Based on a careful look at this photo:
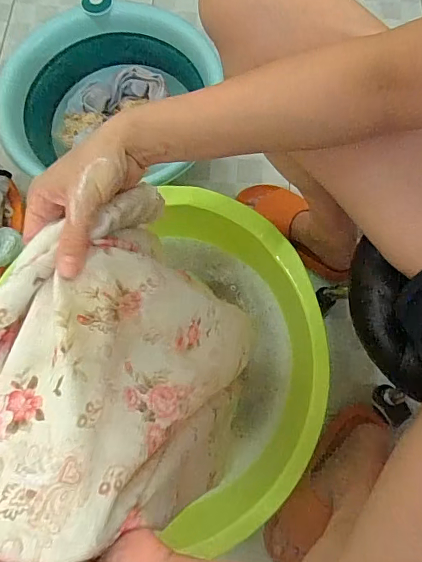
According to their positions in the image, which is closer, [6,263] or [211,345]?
[211,345]

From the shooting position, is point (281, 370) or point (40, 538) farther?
point (281, 370)

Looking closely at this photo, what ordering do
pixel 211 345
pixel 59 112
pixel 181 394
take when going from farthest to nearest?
pixel 59 112 > pixel 211 345 > pixel 181 394

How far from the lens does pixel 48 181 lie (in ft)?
1.115

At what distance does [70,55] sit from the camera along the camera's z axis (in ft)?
2.331

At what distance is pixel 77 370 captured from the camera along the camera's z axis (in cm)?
31.2

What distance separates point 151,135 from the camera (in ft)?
1.081

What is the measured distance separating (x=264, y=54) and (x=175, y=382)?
303mm

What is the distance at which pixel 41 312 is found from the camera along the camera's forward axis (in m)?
0.330

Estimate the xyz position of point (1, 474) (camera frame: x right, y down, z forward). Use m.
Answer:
(-0.127, 0.116, 0.294)

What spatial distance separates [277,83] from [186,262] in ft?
1.289

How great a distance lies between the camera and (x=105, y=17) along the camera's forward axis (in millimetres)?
685

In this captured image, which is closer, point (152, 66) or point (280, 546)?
point (280, 546)

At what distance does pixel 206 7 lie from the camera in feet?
1.131

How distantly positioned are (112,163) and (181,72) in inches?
19.80

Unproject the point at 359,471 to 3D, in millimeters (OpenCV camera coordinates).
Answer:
(178, 218, 512)

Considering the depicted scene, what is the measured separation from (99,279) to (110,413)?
102 mm

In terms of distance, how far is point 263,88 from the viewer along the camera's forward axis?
30.9 centimetres

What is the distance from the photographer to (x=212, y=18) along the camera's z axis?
34.7cm

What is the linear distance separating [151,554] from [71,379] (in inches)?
4.60

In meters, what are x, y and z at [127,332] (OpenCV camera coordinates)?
(-0.066, 0.038, 0.360)

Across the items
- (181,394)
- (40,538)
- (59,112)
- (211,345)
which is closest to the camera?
(40,538)

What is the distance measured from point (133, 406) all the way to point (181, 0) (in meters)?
0.885
